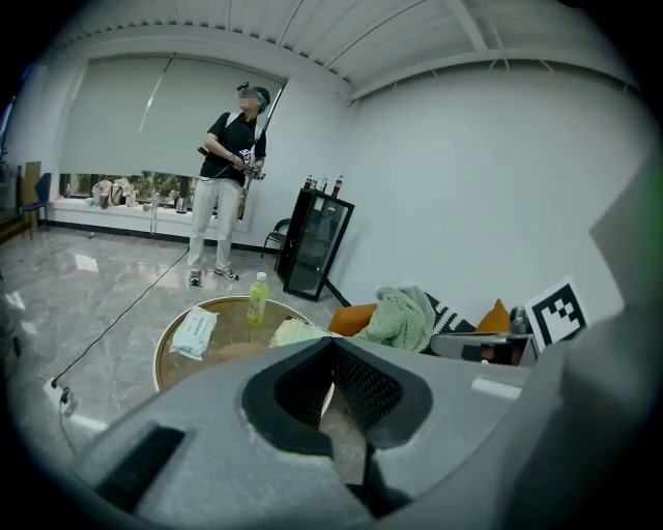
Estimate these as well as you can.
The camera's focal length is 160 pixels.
depth from camera for the person at 230,187
Measure in centimetres. Leave out the unit.
112
In terms of distance from the camera, does point 428,162 exceed the book at 297,332? Answer yes or no.
yes
Relative to the camera, is point 459,331 farther off than point 373,193? Answer yes or no.
no
The person at 230,187 from the book at 297,332, distance? Measure in centimetres. Leave out the unit.
128
